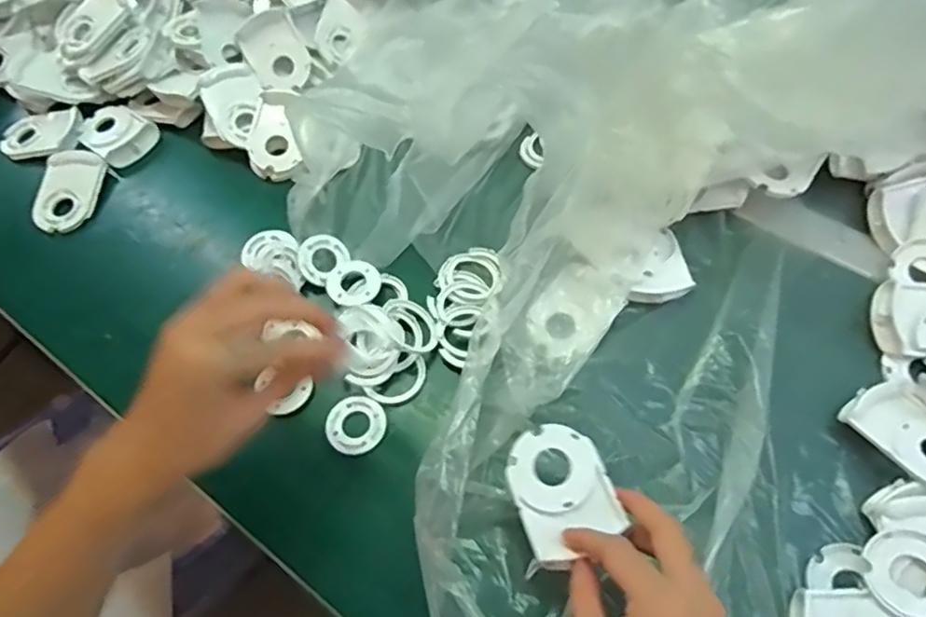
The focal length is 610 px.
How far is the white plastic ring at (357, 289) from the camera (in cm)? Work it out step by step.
Edge pixels: (325, 283), (381, 283)
Physical size ≈ 4.7 cm
Size in the image = 381 − 325 = 56 px
Depth = focal length × physical size / size in the image = 610 × 4.7 / 56 = 51.2 cm
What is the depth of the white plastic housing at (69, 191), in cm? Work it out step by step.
Edge pixels: (82, 150), (54, 233)
Physical size ≈ 8.4 cm
Size in the image = √((82 − 54)² + (233 − 150)²) = 88 px
Depth = focal length × physical size / size in the image = 610 × 8.4 / 88 = 58.2 cm
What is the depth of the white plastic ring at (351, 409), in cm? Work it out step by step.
Edge pixels: (324, 426), (387, 426)
Physical size ≈ 4.7 cm
Size in the image = 387 − 324 = 63 px
Depth = focal length × physical size / size in the image = 610 × 4.7 / 63 = 45.5 cm
